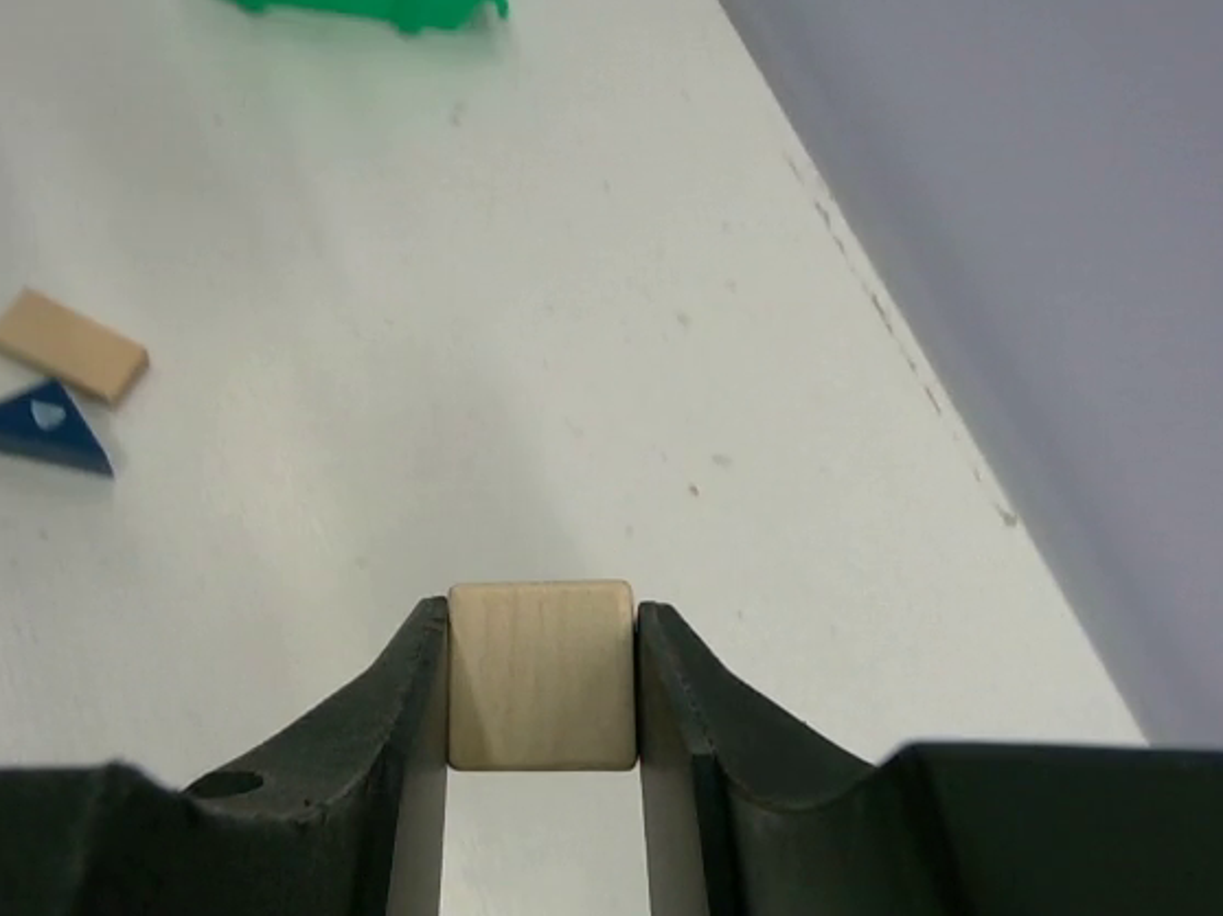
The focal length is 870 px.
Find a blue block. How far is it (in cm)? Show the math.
Location: (40, 426)
Opposite edges: (32, 459), (48, 382)
Apparent span = √((48 - 32)² + (459 - 382)²) = 79 px
True span ≈ 3.4 cm
Distance from the camera = focal length · true span / apparent span = 870 · 3.4 / 79 = 37.4 cm
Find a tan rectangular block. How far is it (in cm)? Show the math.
Location: (540, 651)
Opposite edges: (539, 582), (544, 771)
Apparent span = √((544 - 539)² + (771 - 582)²) = 189 px
True span ≈ 2.9 cm
Distance from the camera = focal length · true span / apparent span = 870 · 2.9 / 189 = 13.3 cm
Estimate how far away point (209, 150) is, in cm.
45.8
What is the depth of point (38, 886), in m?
0.03
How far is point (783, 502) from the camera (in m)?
0.49
